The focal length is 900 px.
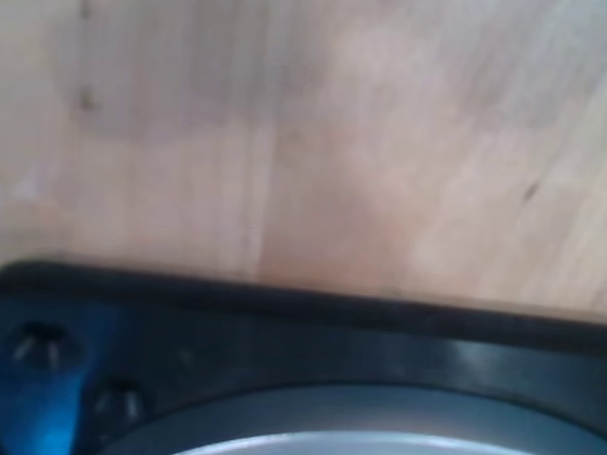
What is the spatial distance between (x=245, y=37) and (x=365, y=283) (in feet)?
0.150

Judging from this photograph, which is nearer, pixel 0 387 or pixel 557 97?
pixel 557 97

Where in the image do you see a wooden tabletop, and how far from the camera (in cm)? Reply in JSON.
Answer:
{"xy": [303, 65], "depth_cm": 10.8}

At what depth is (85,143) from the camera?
118 mm

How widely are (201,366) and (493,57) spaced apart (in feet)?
0.220

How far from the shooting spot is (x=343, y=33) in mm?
104

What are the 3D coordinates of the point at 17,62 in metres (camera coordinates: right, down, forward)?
(-0.035, -0.020, 0.109)

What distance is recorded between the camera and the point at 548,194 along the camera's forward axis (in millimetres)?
121

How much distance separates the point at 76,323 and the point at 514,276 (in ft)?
0.214

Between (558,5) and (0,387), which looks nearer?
(558,5)

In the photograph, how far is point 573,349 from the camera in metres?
0.137

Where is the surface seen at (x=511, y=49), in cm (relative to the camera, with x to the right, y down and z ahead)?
(2.4, -2.1, 10.5)

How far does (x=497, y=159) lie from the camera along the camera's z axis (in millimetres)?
117

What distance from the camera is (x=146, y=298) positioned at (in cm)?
13.4

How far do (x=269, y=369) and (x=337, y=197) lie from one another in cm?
3.4

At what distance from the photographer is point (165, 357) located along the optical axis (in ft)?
0.462

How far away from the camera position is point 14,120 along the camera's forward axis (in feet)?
0.378
